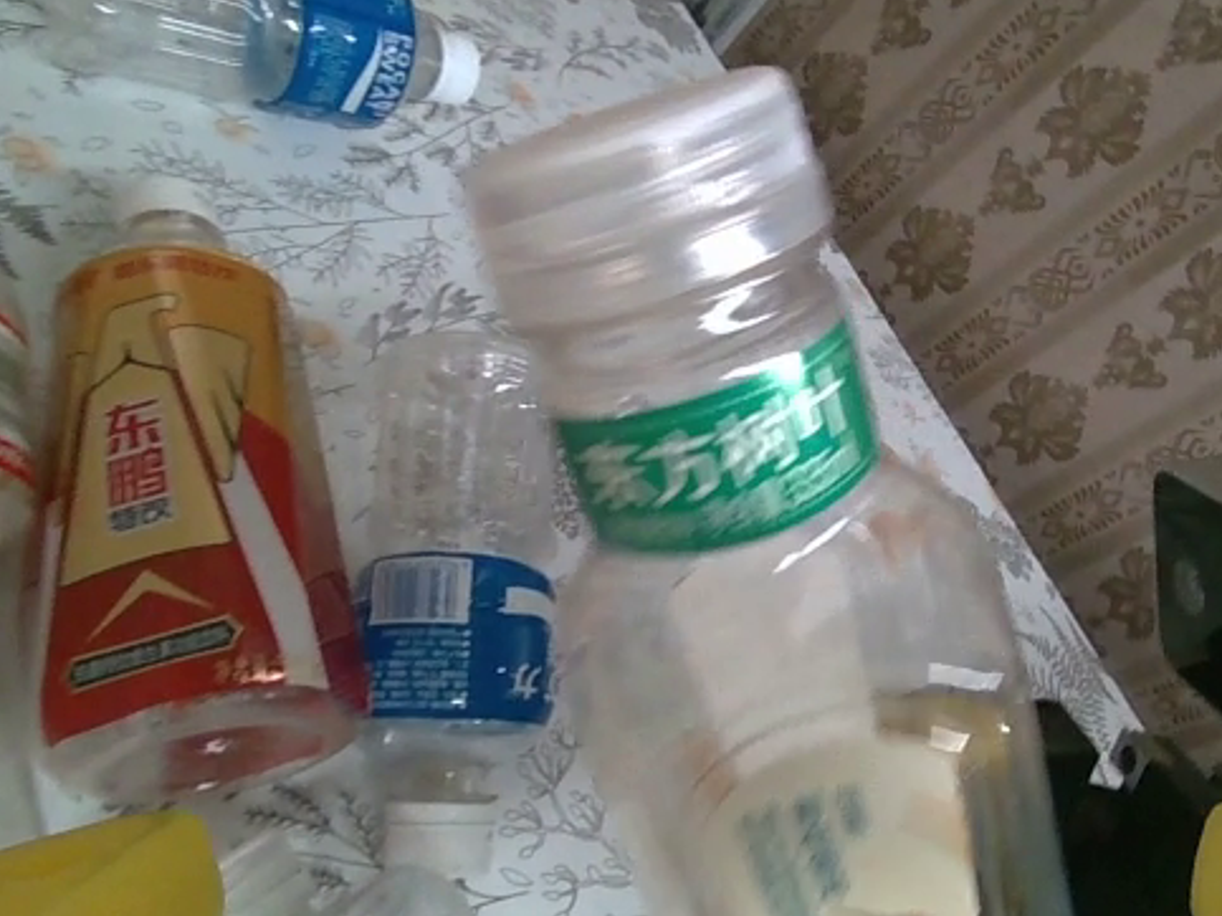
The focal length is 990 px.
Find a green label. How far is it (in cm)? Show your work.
Pixel: (714, 471)
Edges: (707, 394), (757, 538)
Apparent size = √((757 - 707)² + (538 - 394)²) = 152 px
Physical size ≈ 1.7 cm
Depth = focal length · physical size / apparent size = 990 · 1.7 / 152 = 11.1 cm
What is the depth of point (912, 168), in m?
0.696
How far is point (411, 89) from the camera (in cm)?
40.7
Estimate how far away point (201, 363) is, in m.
0.253
